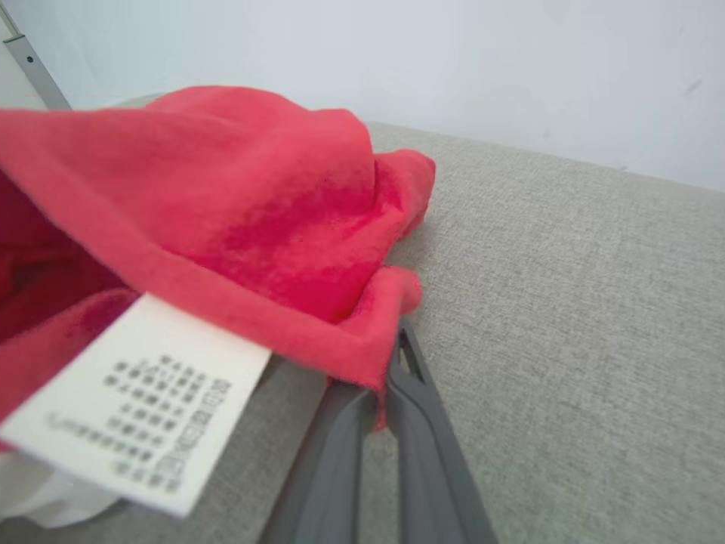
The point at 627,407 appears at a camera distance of 10.5cm.
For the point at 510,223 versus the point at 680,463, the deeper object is the point at 510,223.
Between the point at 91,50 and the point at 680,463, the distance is 117.2cm.
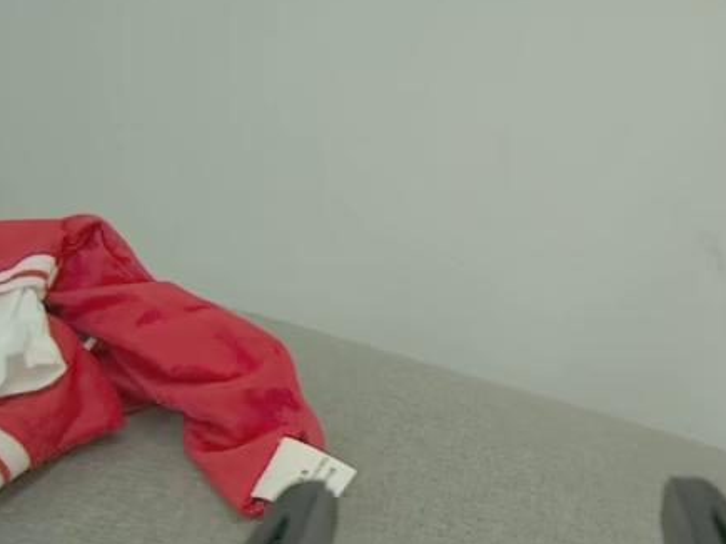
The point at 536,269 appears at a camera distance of 63.2cm.
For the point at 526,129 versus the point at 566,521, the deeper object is the point at 526,129.
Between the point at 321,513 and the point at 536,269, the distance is 55.4cm.
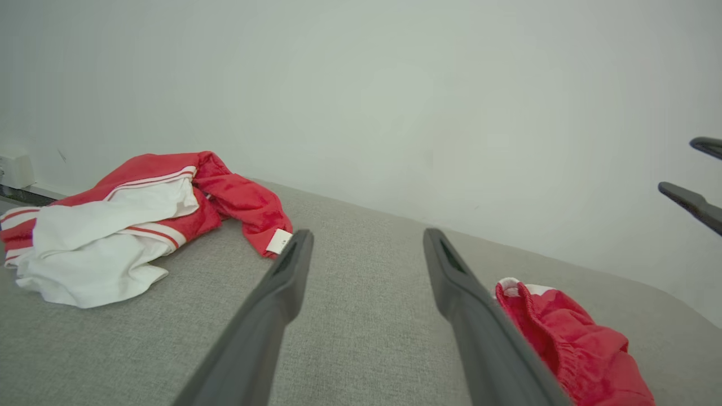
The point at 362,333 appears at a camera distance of 22.4cm.
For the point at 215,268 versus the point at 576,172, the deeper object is the point at 576,172.
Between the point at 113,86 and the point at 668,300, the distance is 118.5cm.
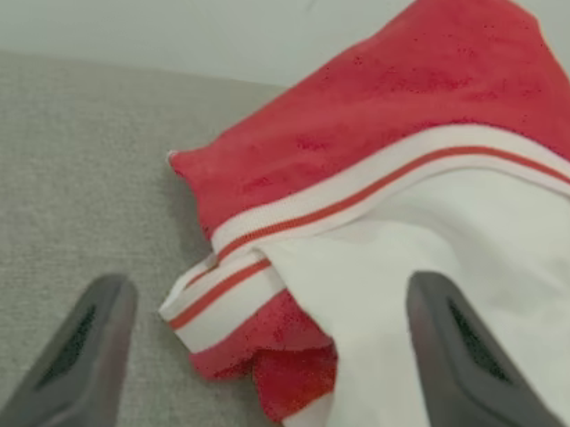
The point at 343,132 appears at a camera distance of 21.7cm.
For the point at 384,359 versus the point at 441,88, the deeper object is the point at 441,88.
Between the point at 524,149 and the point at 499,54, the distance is 3.4cm.
